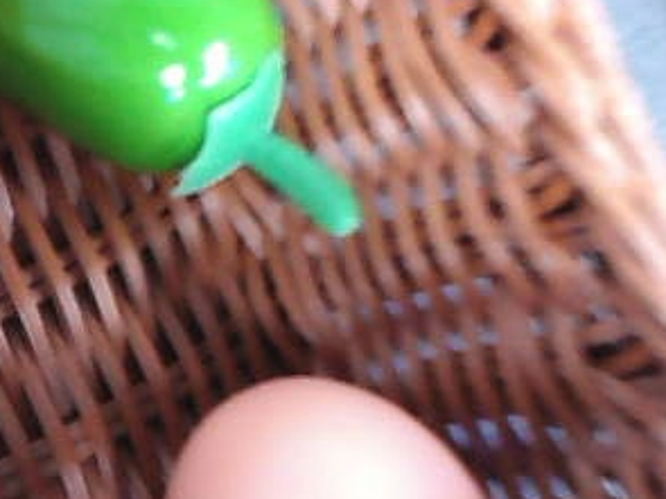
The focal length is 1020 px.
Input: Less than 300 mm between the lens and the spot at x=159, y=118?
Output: yes
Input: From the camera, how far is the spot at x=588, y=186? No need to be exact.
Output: That's 118 mm.
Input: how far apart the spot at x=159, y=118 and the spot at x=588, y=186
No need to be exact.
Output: Best guess: 51 mm.
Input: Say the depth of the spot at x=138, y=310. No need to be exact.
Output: The camera is 152 mm from the spot at x=138, y=310.
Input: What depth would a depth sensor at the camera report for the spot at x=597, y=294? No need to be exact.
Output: Somewhere near 122 mm.
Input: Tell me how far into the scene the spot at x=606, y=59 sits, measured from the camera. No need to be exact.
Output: The depth is 119 mm.
